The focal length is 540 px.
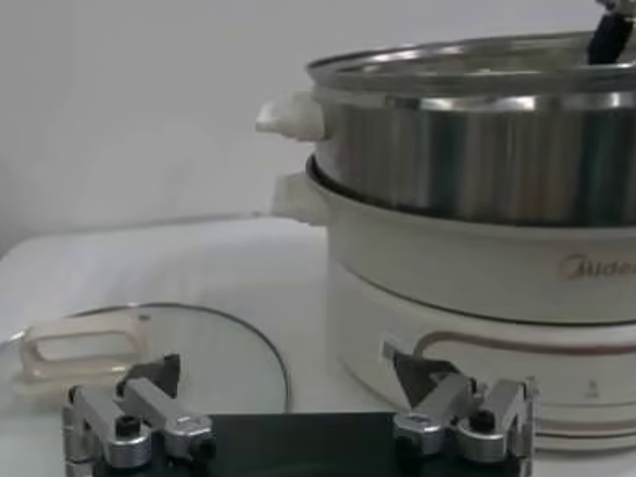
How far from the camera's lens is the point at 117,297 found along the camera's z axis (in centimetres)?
53.8

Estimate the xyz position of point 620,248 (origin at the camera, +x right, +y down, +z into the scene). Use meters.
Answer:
(0.143, 0.005, 0.270)

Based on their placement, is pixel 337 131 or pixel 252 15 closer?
pixel 337 131

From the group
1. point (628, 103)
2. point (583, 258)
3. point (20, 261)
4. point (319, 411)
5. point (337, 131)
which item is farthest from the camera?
point (20, 261)

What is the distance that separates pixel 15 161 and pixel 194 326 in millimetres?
409

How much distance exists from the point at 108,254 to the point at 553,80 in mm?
550

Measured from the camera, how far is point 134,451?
146 mm

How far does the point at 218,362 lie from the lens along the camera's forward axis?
424 millimetres

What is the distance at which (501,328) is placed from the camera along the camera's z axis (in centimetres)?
29.8

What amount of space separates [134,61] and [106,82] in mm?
46

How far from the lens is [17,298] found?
21.33 inches

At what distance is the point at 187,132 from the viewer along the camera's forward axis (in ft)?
2.287

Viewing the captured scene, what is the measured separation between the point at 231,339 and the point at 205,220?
32.0 centimetres

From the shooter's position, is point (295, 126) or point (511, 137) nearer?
point (511, 137)

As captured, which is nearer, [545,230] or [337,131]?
[545,230]

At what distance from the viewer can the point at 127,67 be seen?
0.659 metres

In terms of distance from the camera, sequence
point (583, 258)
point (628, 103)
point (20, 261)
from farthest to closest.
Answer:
1. point (20, 261)
2. point (583, 258)
3. point (628, 103)

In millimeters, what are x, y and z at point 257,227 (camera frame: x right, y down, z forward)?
(-82, -15, 706)

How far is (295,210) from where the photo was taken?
387mm

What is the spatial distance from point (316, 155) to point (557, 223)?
175mm

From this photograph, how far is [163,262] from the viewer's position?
613mm

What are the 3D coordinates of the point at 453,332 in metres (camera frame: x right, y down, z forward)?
(0.075, 0.053, 0.311)

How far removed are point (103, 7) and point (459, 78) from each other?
54.0 cm
